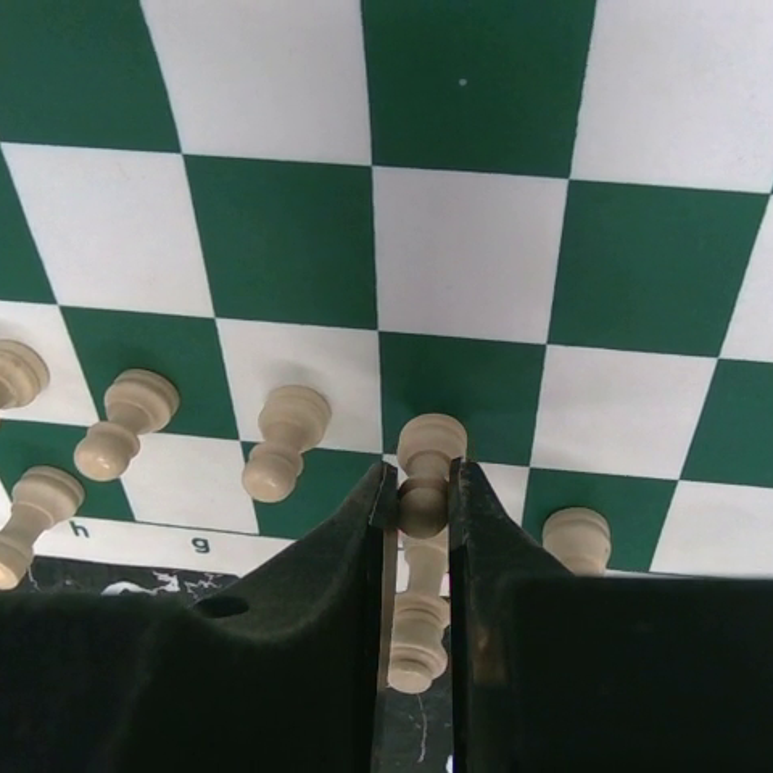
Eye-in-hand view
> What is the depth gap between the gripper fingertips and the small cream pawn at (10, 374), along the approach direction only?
Around 2.6 centimetres
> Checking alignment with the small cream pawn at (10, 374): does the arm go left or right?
Left
